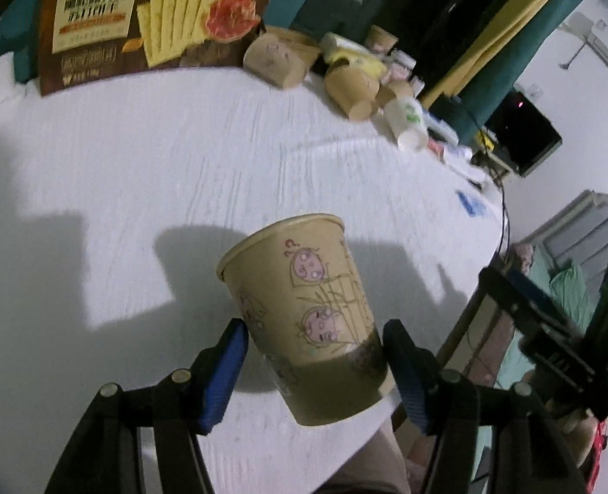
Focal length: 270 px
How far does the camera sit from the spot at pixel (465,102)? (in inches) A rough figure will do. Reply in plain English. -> The z-distance from the camera to the spot at pixel (465,102) is 33in.
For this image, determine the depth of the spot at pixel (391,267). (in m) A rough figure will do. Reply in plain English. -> The camera sees the spot at pixel (391,267) at a depth of 0.24m.
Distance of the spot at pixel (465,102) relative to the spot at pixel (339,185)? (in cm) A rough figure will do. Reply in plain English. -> The 3D distance between the spot at pixel (339,185) and the spot at pixel (465,102) comes to 99cm.
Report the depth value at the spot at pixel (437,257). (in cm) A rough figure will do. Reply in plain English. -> From the viewpoint of this photo, the spot at pixel (437,257) is 29cm away.
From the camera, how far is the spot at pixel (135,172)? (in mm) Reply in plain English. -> Along the camera's viewing axis, the spot at pixel (135,172) is 184mm out.
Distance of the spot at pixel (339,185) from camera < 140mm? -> No
